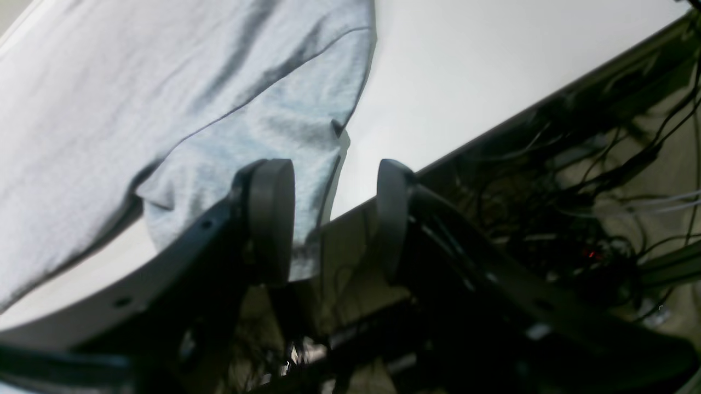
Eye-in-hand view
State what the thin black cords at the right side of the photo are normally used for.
Carrying power or data
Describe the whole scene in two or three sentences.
A light grey-blue piece of fabric lies on a white tabletop, with one part hanging over the edge between two dark gripper fingers. Below and beyond the table edge, the floor area is cluttered with dark cables and equipment that are slightly out of focus.
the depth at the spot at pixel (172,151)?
258 mm.
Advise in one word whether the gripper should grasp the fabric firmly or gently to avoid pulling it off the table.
Gently
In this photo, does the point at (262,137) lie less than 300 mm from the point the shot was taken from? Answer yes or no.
Yes.
